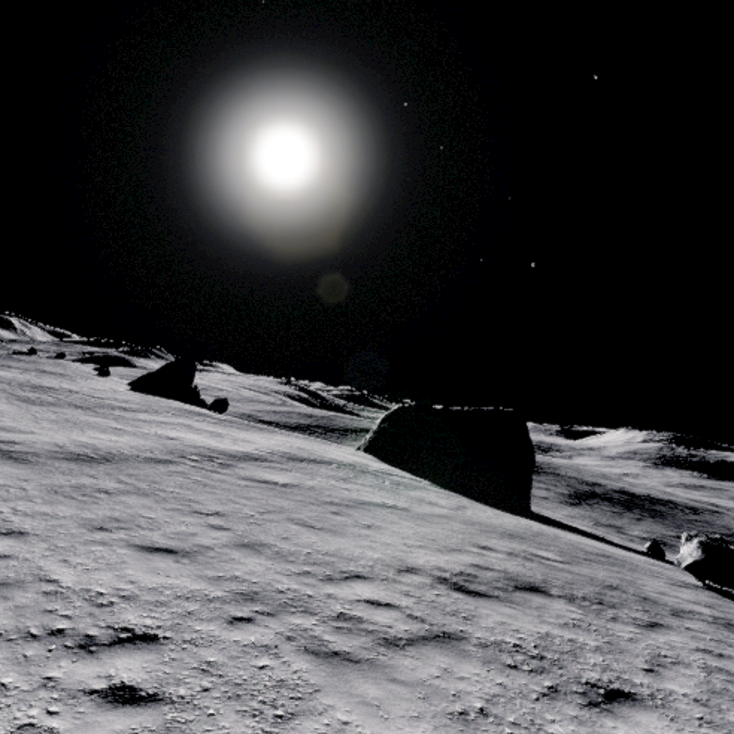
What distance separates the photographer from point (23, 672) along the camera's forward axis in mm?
4653

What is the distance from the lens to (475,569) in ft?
36.1

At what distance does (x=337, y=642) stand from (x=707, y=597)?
11579 millimetres

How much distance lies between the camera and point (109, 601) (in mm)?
6332

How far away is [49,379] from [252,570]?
146ft

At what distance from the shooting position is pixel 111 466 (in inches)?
569

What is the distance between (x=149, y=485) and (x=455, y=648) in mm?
9255

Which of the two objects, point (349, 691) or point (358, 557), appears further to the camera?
point (358, 557)

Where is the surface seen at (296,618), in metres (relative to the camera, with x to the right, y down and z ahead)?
(-1.00, 3.43, 6.88)

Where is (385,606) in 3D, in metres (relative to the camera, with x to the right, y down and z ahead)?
(0.26, 3.71, 7.87)

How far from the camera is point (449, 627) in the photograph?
24.8 ft

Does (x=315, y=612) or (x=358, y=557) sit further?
(x=358, y=557)

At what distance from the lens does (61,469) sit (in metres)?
13.1

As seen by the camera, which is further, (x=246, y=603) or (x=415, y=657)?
(x=246, y=603)

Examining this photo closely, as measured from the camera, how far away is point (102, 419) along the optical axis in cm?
2422

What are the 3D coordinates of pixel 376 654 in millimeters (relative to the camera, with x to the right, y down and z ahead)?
(96, 3552, 6324)

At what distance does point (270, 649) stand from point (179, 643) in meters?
1.04

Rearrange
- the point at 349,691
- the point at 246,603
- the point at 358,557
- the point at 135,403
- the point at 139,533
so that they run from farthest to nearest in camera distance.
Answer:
1. the point at 135,403
2. the point at 358,557
3. the point at 139,533
4. the point at 246,603
5. the point at 349,691

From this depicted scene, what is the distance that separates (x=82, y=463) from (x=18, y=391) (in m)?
21.1

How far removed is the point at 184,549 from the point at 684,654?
335 inches

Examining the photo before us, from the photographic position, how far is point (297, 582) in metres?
8.17

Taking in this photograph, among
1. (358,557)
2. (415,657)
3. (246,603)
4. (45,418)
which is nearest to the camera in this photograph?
(415,657)

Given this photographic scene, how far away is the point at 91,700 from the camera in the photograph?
4.46m
